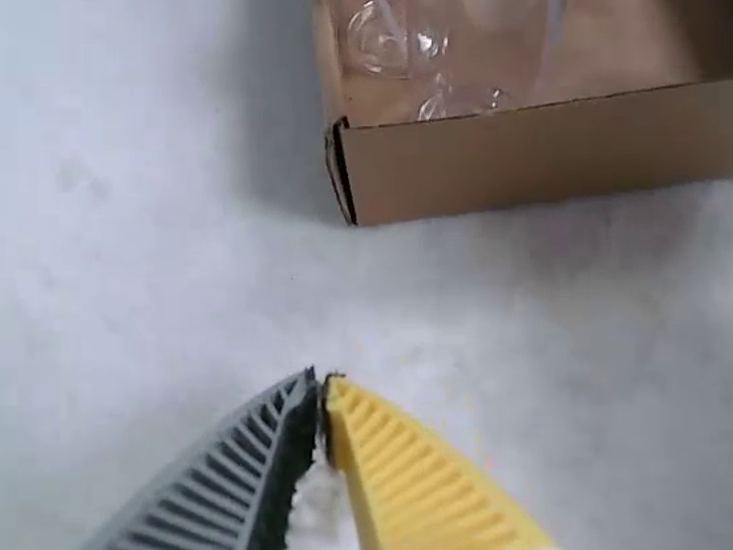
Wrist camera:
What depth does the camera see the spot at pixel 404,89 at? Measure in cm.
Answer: Around 23.0 cm
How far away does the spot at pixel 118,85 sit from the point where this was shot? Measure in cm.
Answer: Around 24.1 cm
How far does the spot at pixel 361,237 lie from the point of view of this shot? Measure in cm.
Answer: Around 20.1 cm
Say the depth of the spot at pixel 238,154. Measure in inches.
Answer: Around 8.7 in
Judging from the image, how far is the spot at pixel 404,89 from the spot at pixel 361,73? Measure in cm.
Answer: Around 1.8 cm
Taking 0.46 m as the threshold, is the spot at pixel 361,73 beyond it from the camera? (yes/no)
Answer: No
